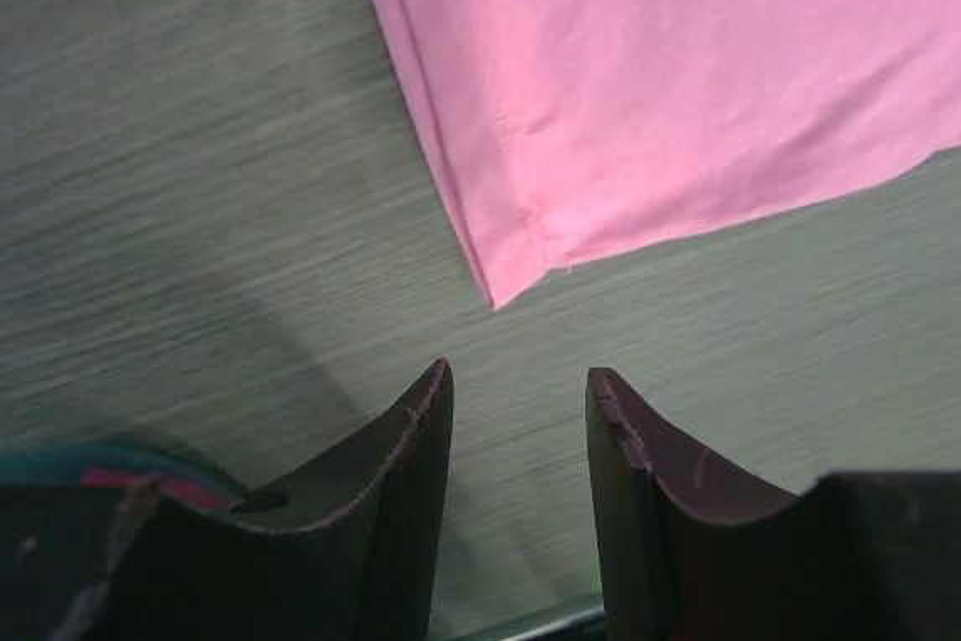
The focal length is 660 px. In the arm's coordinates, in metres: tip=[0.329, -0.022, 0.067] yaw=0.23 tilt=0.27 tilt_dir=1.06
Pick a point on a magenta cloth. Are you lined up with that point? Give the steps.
Magenta cloth: at (639, 64)
Spot straight below the gripper: (494, 254)
Gap right in the image ≈ 0.038 m
Gap up in the image ≈ 0.050 m
Image right, in the arm's axes = (cos(yaw), sin(yaw)) = (cos(0.23), sin(0.23)) = (0.974, 0.228)
Image up, in the arm's axes = (-sin(yaw), cos(yaw)) = (-0.228, 0.974)
Move = gap right * image right + gap up * image up = 0.038 * (0.974, 0.228) + 0.050 * (-0.228, 0.974) = (0.026, 0.057) m
New position = tip + move = (0.329, -0.022) + (0.026, 0.057) = (0.355, 0.035) m
Length of the move = sqrt(0.026^2 + 0.057^2) = 0.063 m
Lined up (within 0.02 m)? 0.063 >= 0.02, so no
